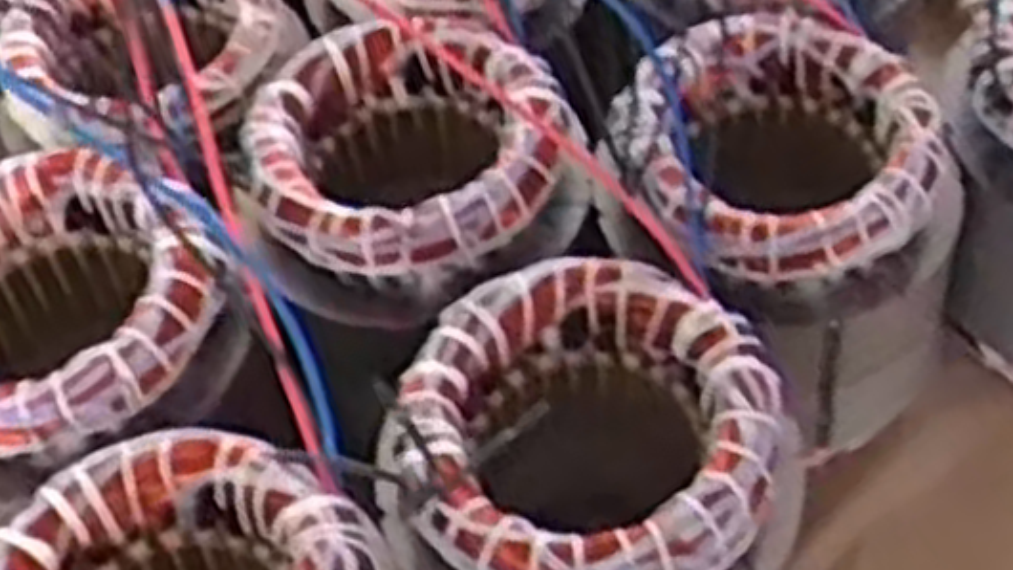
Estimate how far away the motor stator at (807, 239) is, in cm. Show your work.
Opposite edges: (671, 38), (913, 400)
Real span ~ 19.4 cm
Span in pixels = sqrt((913 - 671)**2 + (400 - 38)**2) = 435 px
Focal length ~ 1480 px
Depth = focal length * real span / span in pixels = 1480 * 19.4 / 435 = 66.0 cm
